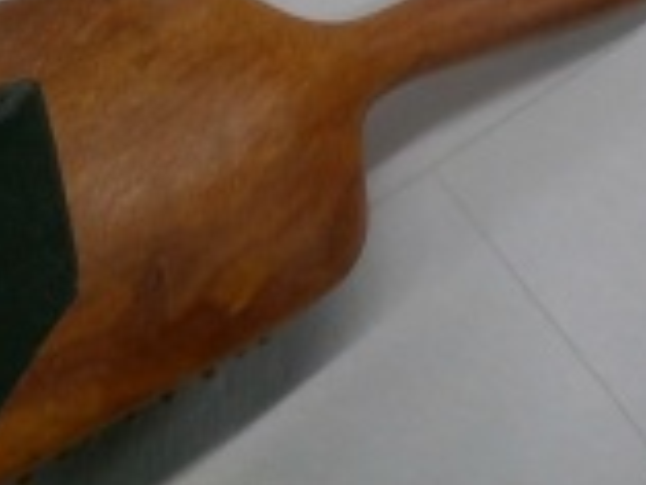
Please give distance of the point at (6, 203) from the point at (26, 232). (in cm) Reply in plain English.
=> Going straight from the point at (6, 203) to the point at (26, 232) covers 0.4 cm.
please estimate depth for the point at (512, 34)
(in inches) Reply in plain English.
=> Looking through the camera, the point at (512, 34) is about 7.9 in away.
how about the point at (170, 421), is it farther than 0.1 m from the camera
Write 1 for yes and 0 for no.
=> 1
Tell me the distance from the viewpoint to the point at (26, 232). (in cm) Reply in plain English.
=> The point at (26, 232) sits 8.6 cm from the camera.
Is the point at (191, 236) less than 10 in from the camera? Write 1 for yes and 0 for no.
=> 1
